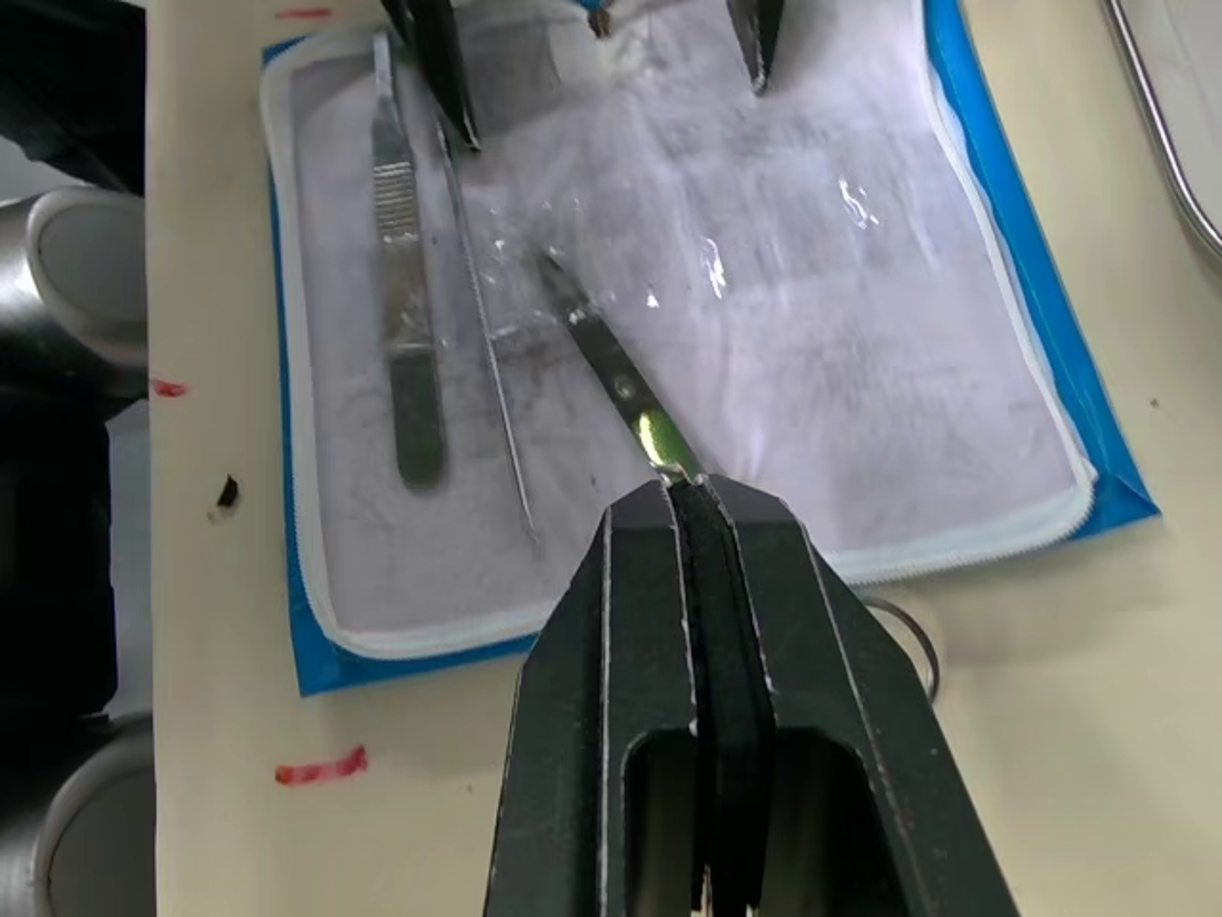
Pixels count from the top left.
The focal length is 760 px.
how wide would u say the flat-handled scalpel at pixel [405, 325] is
My estimate is 1.2 centimetres.

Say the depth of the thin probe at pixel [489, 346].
17.5 centimetres from the camera.

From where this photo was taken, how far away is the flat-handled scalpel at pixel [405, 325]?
I'd say 17.7 centimetres.

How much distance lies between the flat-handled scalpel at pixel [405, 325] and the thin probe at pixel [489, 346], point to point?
Around 2.1 centimetres, point to point.

